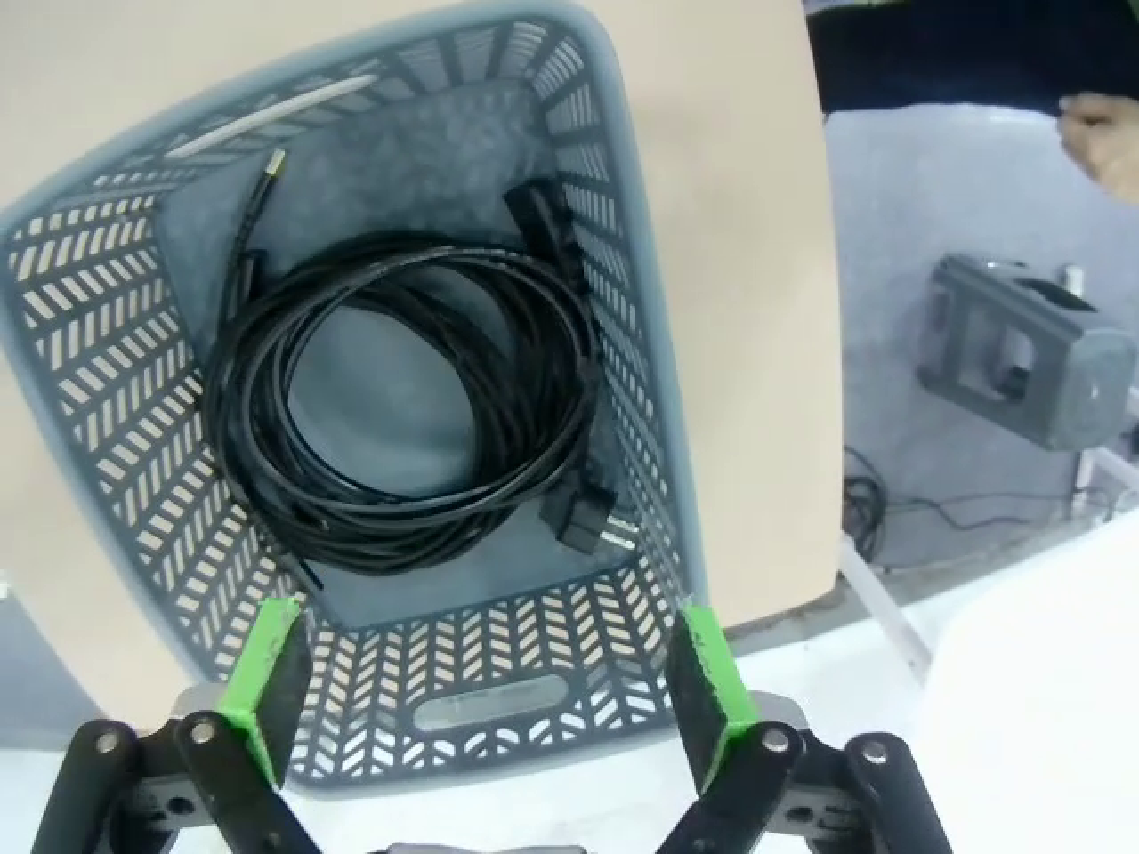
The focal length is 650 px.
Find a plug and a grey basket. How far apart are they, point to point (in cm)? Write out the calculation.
Plug: pixel (579, 516), depth ≈ 33.0 cm
Grey basket: pixel (504, 657), depth ≈ 34.3 cm
Gap across the image ≈ 9.0 cm
Depth gap = 34.3 − 33.0 = 1.3 cm
Total distance = √(gap across the image² + depth gap²) = √(9.0² + 1.3²) = 9.1 cm
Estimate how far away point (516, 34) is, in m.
0.171
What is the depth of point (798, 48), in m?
0.265
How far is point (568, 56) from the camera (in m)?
0.175
